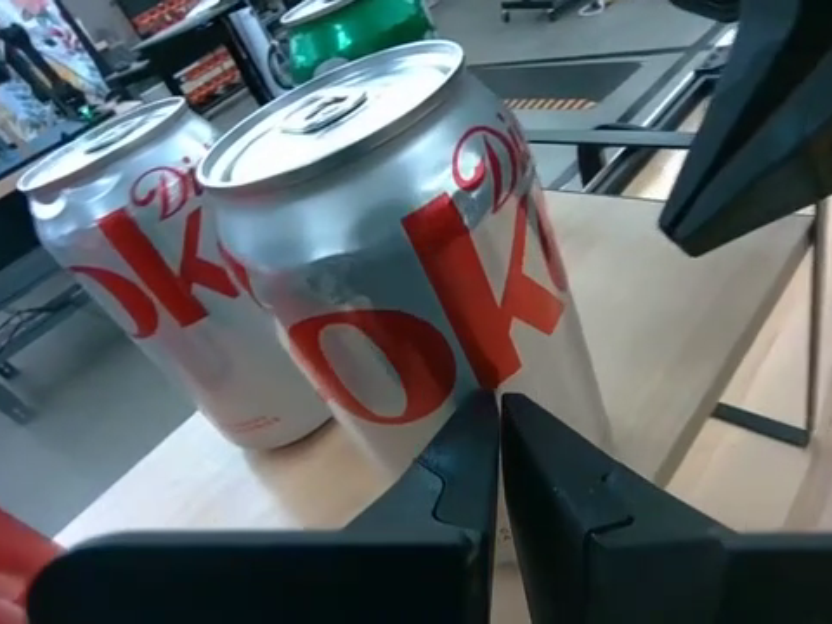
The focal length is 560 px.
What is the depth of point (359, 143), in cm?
9.2
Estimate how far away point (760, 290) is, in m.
0.194
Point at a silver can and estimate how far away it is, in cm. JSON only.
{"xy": [370, 182], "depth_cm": 9.3}
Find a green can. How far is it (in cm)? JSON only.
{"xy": [340, 28], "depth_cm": 21.9}
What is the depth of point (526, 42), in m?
3.556
